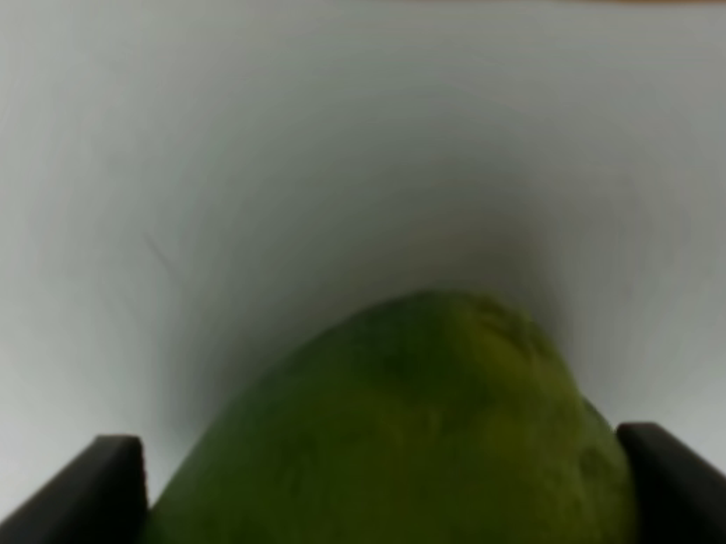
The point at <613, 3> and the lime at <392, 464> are eight centimetres apart.
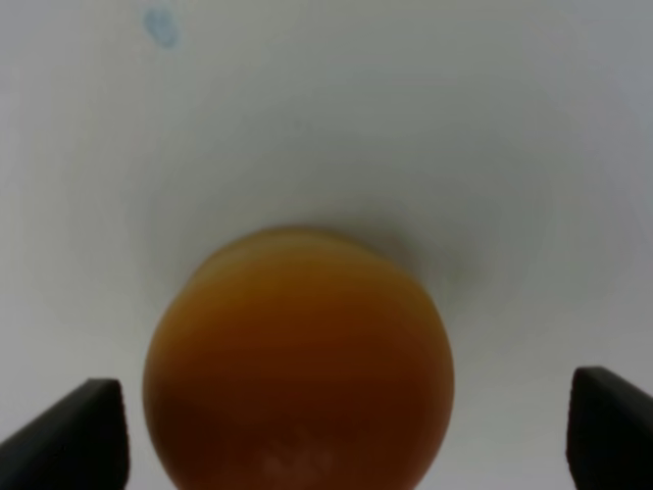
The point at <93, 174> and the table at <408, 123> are eight centimetres apart.
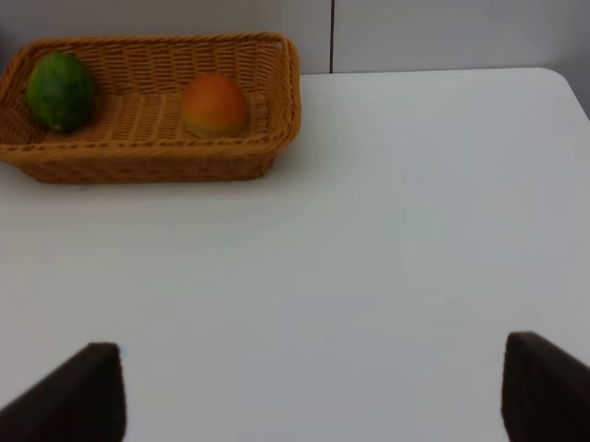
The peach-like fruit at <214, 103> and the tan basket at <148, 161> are nine centimetres apart.
